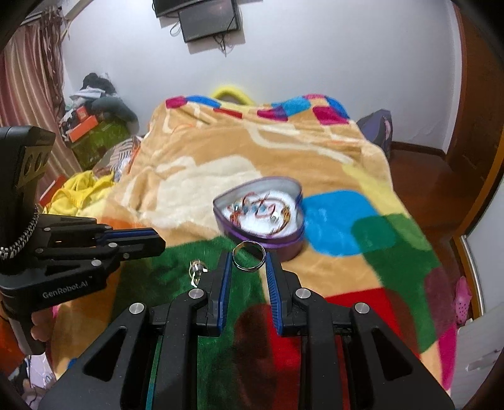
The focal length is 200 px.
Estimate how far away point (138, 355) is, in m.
0.045
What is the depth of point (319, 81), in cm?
108.6
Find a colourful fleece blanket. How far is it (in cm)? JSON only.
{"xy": [366, 251], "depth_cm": 16.5}
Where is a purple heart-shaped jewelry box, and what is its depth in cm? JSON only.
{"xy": [287, 247], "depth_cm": 16.7}
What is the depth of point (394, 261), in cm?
14.9
